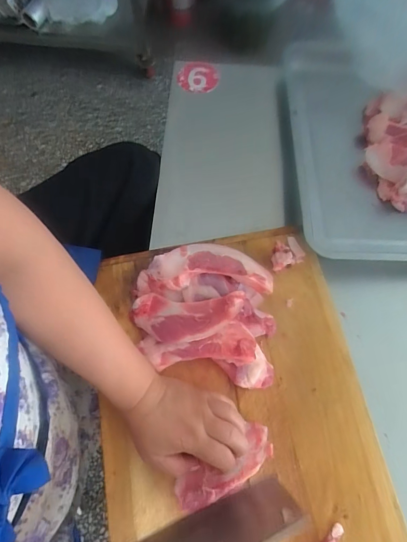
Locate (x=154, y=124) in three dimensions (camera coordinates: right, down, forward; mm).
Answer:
(-167, -496, 1191)

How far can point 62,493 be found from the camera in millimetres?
388

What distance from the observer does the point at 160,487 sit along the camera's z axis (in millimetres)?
408

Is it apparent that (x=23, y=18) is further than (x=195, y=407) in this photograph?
Yes

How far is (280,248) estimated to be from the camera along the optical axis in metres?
0.50

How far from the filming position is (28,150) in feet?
3.75

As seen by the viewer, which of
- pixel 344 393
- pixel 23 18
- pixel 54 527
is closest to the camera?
pixel 54 527

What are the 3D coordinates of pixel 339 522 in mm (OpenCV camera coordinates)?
(152, 282, 395)

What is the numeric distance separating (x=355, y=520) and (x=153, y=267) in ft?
1.24

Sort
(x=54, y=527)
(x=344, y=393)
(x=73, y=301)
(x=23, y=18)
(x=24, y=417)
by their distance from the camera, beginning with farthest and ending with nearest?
(x=23, y=18) > (x=344, y=393) > (x=54, y=527) > (x=73, y=301) > (x=24, y=417)

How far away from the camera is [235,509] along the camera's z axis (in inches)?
14.39

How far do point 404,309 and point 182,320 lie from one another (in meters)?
0.34

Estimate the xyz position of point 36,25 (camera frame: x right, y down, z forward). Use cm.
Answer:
(-54.0, -79.6, 114.3)

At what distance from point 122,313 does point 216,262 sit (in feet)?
0.47

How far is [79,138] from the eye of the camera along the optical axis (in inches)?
46.03

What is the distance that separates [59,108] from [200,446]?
4.039ft

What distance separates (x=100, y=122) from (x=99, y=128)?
0.03m

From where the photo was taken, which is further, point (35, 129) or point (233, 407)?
point (35, 129)

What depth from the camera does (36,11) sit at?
1112mm

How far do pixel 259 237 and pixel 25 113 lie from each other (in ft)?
3.70

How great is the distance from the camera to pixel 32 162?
115.7 cm

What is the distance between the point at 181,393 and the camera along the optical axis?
1.332ft

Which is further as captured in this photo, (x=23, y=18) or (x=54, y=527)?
(x=23, y=18)
